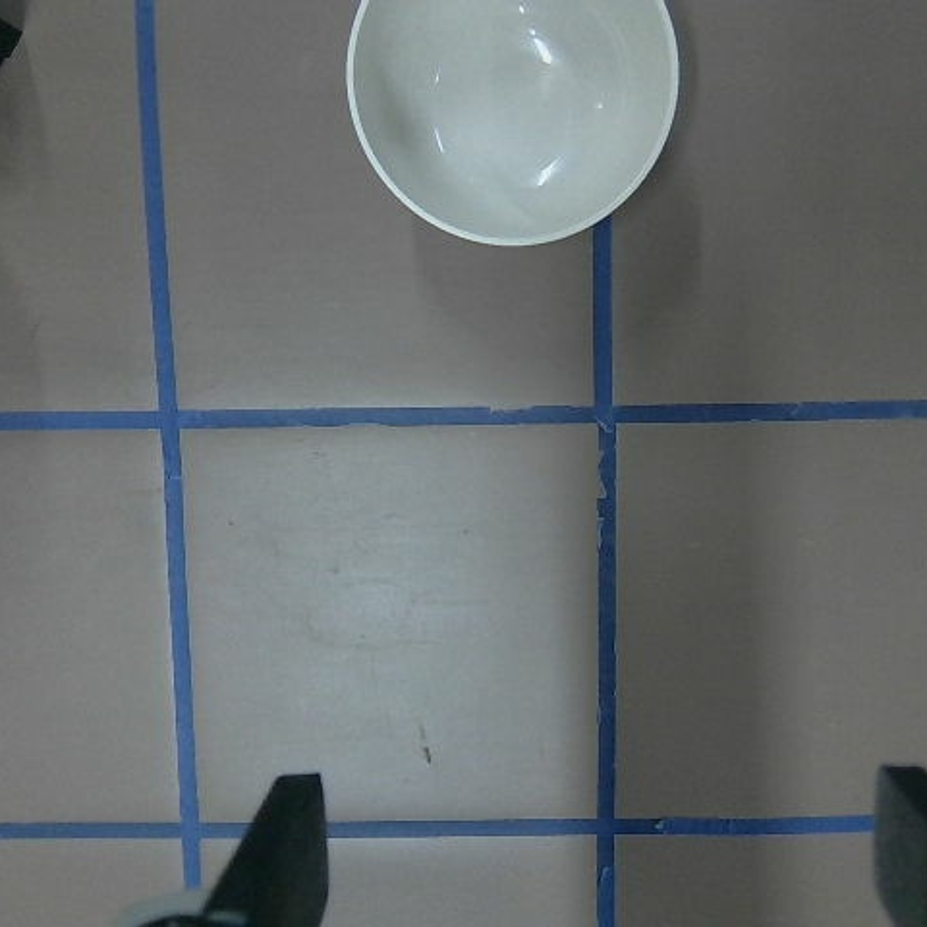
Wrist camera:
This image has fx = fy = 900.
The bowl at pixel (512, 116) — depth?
Maybe 18.7 inches.
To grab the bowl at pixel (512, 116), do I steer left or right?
Left, no doubt.
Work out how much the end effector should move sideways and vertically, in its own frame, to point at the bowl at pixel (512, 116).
It's 0.8 inches to the left and 8.1 inches up.
